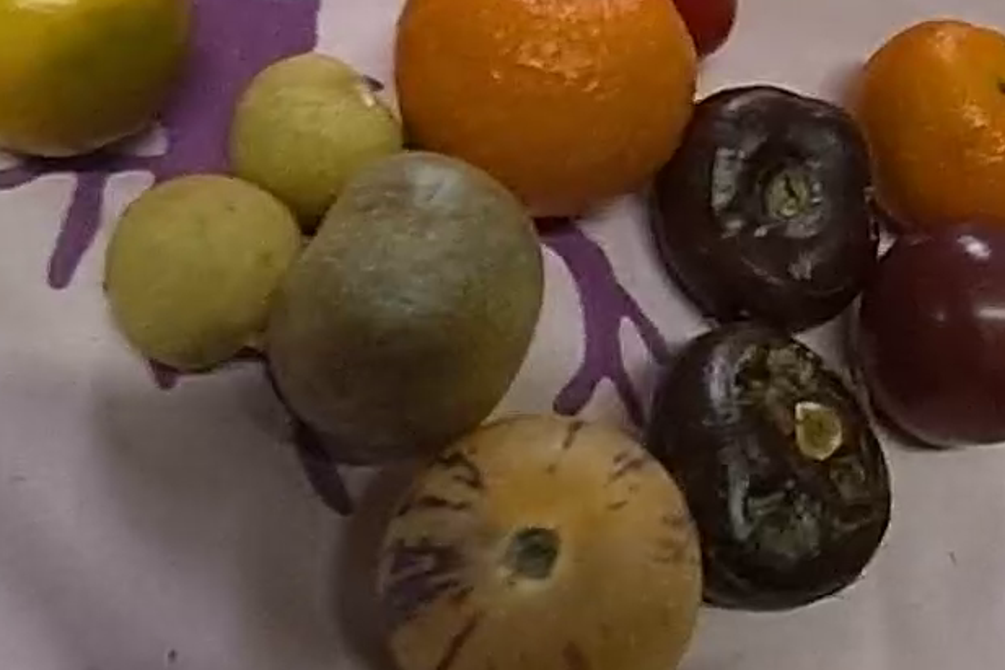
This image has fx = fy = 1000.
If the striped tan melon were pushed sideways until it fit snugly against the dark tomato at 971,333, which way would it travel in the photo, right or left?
right
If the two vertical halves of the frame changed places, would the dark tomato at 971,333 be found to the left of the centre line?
yes
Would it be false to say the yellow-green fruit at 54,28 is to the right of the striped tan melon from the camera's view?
yes
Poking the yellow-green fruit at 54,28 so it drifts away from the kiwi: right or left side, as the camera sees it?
right
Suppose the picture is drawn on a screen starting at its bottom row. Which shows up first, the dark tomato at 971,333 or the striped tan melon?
the striped tan melon
